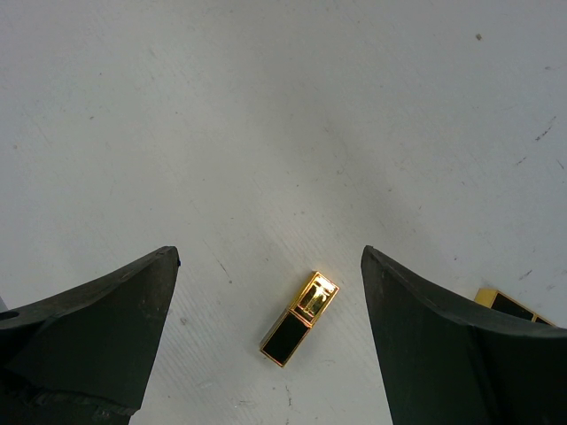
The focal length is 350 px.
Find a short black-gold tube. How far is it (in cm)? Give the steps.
Location: (298, 322)
Endpoints: (270, 357), (327, 279)
Size in pixels = √((327 − 270)² + (357 − 279)²) = 97 px
Physical size ≈ 7.3 cm
Distance from the camera = focal length × physical size ÷ size in pixels = 350 × 7.3 ÷ 97 = 26.3 cm
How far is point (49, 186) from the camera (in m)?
0.286
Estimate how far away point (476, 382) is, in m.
0.064
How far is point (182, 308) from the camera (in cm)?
27.9
